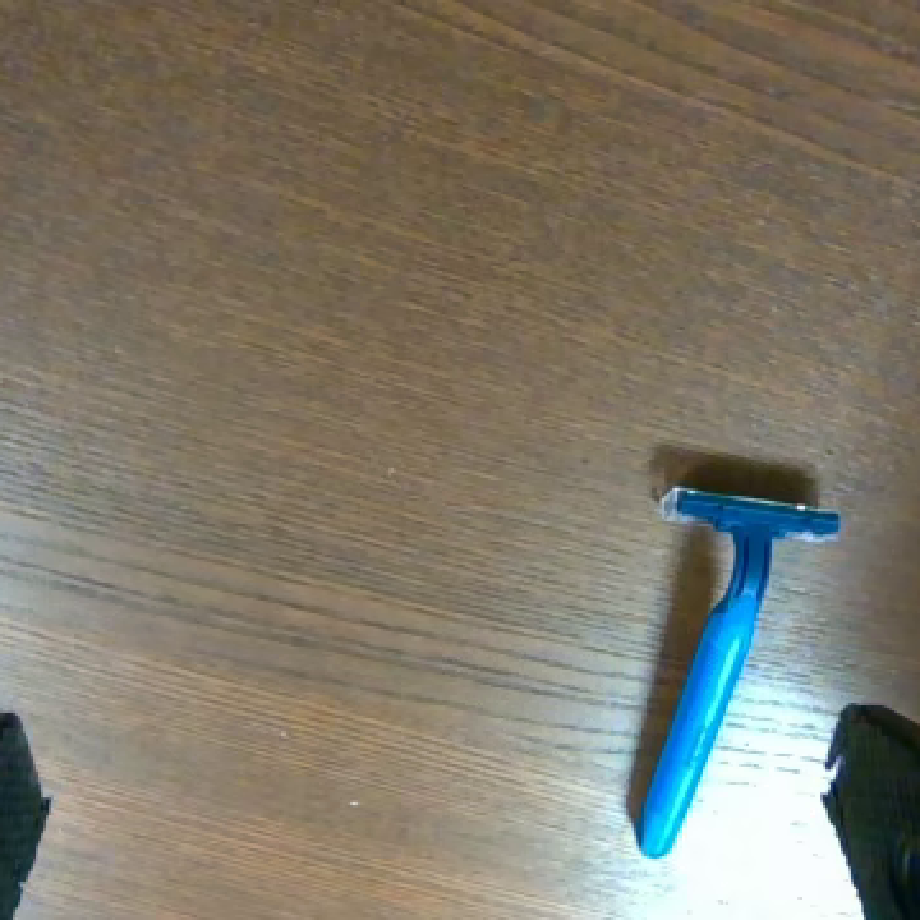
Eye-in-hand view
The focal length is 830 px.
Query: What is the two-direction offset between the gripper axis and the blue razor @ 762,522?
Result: Shift 3.1in right and 1.2in down.
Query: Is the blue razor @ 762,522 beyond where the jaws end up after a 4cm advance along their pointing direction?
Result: yes
